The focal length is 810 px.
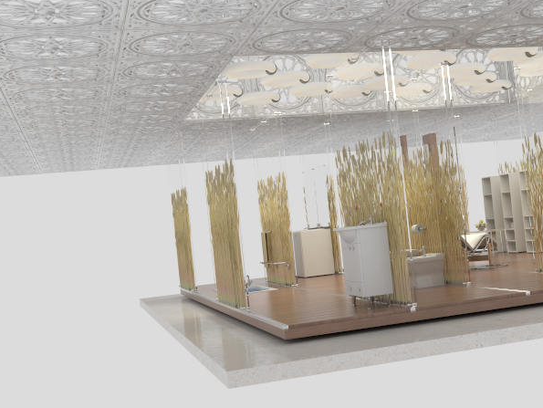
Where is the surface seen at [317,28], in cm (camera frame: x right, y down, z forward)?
(45, -172, 796)

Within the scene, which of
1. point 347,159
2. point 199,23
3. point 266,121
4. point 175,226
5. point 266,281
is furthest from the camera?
point 175,226

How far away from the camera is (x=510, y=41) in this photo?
9.35 metres

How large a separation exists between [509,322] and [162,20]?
406 centimetres

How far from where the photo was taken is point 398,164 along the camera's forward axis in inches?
300

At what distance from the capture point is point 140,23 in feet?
23.9

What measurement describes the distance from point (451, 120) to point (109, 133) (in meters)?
6.87

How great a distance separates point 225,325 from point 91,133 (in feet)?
19.0

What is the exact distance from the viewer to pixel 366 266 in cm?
789

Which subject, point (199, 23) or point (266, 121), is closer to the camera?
point (199, 23)

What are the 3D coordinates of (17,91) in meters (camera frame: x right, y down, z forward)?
(-2.96, -1.32, 9.84)

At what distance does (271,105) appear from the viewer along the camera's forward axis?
14.0 meters

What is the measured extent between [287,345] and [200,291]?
6206mm

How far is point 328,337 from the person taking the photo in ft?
24.4

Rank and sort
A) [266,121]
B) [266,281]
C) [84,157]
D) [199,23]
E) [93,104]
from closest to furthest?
[199,23] → [93,104] → [266,121] → [266,281] → [84,157]

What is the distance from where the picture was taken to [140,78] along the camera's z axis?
965 centimetres

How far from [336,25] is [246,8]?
1180 mm

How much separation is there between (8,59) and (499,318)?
5369mm

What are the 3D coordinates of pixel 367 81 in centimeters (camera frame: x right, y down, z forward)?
(97, -123, 812)

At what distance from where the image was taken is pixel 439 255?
9.58 metres

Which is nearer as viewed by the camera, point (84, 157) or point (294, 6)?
point (294, 6)

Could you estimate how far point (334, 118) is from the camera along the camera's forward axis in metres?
9.26

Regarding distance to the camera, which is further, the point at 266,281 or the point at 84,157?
the point at 84,157
